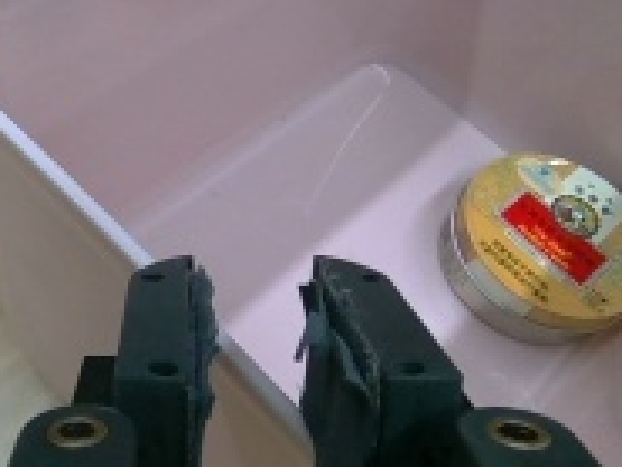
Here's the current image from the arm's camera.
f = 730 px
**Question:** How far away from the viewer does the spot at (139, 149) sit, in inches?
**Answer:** 9.1in

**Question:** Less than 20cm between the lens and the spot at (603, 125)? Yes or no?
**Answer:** No

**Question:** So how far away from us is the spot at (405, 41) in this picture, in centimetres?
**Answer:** 32.0cm

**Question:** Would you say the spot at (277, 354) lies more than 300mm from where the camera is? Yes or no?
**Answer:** No

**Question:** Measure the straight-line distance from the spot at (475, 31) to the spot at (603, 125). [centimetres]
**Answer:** 6.0cm

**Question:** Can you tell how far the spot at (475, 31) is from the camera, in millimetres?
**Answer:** 304mm

